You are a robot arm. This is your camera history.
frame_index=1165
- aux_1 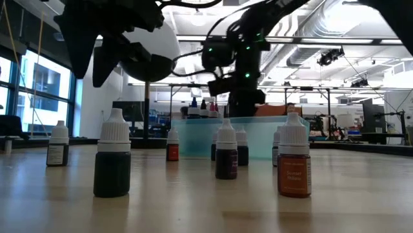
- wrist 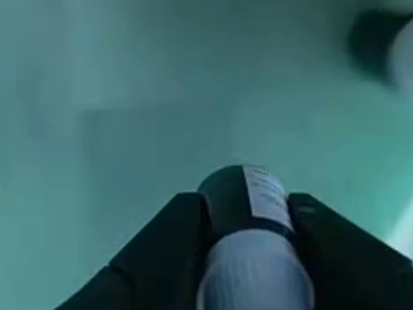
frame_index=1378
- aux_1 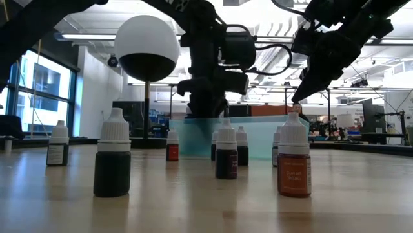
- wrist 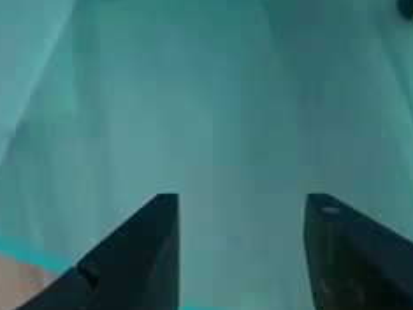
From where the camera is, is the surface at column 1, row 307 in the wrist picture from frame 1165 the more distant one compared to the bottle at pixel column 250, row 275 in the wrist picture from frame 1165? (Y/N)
Y

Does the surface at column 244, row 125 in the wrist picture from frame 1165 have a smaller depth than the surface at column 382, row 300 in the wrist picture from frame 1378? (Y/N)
N

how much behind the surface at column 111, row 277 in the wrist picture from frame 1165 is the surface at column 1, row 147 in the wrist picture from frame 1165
2.6 inches

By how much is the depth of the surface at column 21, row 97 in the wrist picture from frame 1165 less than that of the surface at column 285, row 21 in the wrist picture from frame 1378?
4.5 inches

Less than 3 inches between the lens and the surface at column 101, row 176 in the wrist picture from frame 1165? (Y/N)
N

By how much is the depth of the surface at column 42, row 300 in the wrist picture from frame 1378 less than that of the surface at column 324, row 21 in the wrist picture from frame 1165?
3.0 inches

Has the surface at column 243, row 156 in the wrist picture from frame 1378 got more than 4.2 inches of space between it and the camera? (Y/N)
Y

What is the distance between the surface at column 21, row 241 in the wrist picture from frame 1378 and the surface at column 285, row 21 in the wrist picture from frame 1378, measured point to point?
5.7 inches

